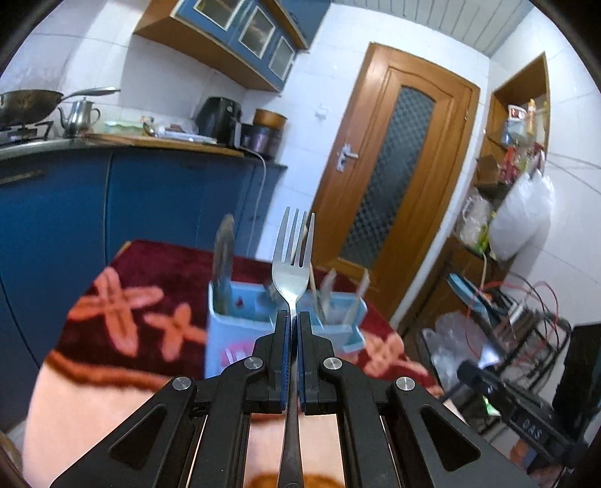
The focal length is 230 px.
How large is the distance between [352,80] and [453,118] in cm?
73.2

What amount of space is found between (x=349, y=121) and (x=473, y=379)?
1482mm

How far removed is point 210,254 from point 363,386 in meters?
0.474

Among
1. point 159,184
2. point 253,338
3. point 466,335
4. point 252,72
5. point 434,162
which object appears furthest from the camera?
point 434,162

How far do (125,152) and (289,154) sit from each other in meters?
1.215

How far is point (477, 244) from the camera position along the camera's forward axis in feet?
3.168

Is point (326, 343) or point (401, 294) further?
point (401, 294)

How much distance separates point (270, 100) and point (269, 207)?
32.67 inches

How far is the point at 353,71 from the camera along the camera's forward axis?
3.899 feet

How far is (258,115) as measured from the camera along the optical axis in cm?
127.4

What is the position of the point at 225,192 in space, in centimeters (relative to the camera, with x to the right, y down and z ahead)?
(-33.8, -31.4, 106.2)

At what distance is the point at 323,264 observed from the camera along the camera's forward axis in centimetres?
159.2

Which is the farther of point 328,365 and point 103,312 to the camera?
point 103,312

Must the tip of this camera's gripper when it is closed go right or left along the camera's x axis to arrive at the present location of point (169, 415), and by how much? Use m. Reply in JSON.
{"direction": "left", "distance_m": 0.037}

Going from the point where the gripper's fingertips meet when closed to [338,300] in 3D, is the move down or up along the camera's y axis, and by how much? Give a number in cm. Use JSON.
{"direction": "down", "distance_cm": 2.2}

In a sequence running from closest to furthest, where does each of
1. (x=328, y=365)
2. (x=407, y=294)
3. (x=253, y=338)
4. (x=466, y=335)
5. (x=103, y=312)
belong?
(x=328, y=365) → (x=253, y=338) → (x=103, y=312) → (x=466, y=335) → (x=407, y=294)

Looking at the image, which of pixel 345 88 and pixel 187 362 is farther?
pixel 345 88

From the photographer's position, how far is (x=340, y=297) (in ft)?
0.970

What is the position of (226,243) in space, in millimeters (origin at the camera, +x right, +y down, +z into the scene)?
(-67, -14, 219)

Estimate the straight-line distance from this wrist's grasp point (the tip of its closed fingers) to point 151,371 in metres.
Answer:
0.203

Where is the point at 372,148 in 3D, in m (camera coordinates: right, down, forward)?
(0.480, -0.673, 1.276)

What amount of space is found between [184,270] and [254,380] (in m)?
0.377

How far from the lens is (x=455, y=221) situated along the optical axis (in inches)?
46.38

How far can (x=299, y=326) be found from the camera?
108 mm

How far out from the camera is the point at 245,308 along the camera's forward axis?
257mm

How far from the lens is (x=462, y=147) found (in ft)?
3.665

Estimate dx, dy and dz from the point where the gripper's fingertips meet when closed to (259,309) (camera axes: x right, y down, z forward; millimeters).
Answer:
(-40, 24, 126)
